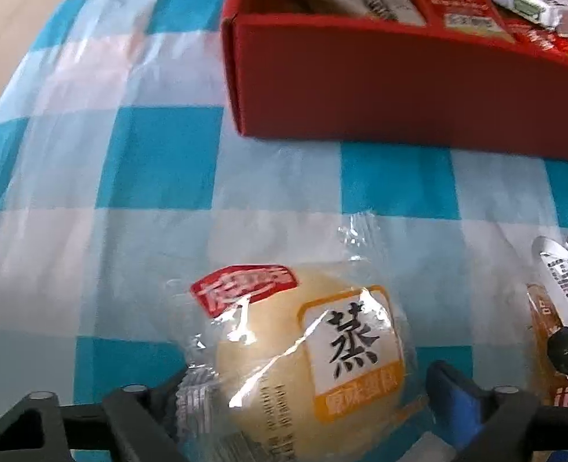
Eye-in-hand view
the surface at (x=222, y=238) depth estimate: 17.8 cm
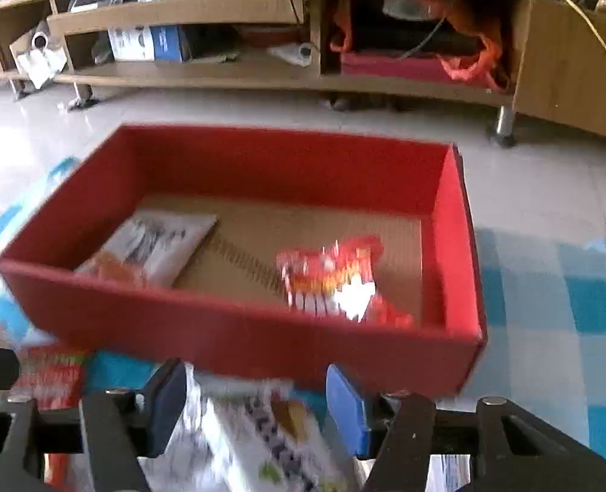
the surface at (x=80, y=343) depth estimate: 26.8 cm
